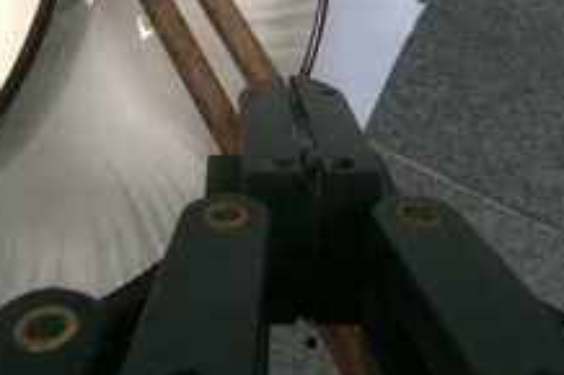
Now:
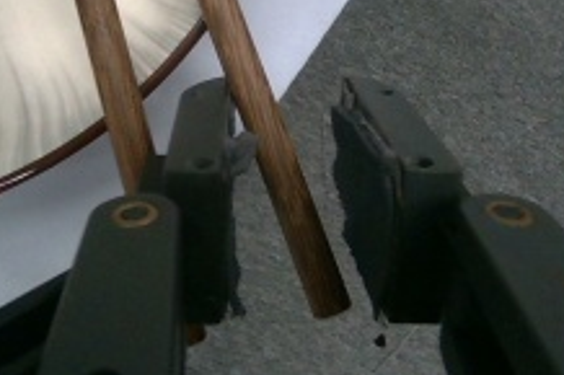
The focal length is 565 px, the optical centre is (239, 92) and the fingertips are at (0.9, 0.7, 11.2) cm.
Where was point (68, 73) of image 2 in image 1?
[166, 172]
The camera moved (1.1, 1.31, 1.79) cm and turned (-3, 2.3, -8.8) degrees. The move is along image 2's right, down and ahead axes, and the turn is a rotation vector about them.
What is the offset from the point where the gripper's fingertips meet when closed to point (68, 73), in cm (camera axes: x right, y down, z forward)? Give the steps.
Match in image 1: (166, 172)
Lens distortion: small
With the camera's turn undone = (166, 172) rotated by (3, -2.3, 8.8) degrees = (134, 129)
Disparity in x = 134 − 68 = 66 px
Pixels from centre = 134 − 239 = -105 px
Depth = (focal length × move right − pixels from centre × move ahead) ÷ disparity = (565 × 1.1 − (-105) × 1.79) ÷ 66 = (621.5 − (-187.95)) ÷ 66 = 809.45 ÷ 66 = 12.3 cm
Right of the camera = (x − centre x) × depth ÷ focal length = (68 − 239) × 12.3 ÷ 565 = -3.7 cm
Down from the camera = (y − centre y) × depth ÷ focal length = (73 − 92) × 12.3 ÷ 565 = -0.4 cm
Offset = (right, down, depth) − fingertips = (-3.7, -0.4, 12.3) − (0.9, 0.7, 11.2) = (-4.6, -1.1, 1.1) cm
Between the fingers? maybe
